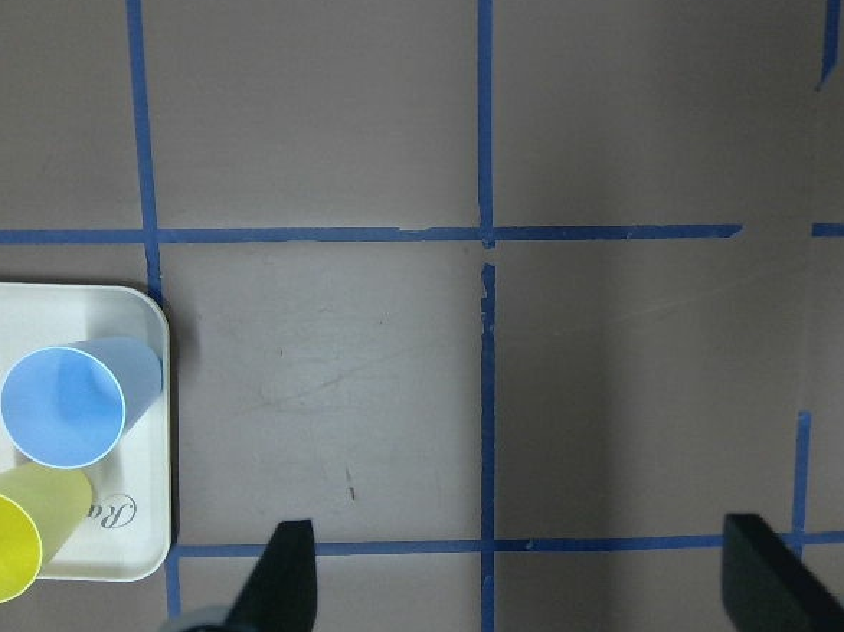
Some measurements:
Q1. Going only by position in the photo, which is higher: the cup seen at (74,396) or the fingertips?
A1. the cup seen at (74,396)

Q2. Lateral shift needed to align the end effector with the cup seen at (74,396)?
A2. 28.5cm left

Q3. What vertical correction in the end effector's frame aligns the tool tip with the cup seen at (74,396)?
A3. 4.9cm down

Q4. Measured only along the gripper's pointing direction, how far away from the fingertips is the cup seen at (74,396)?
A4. 29.7cm

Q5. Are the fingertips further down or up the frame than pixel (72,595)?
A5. up

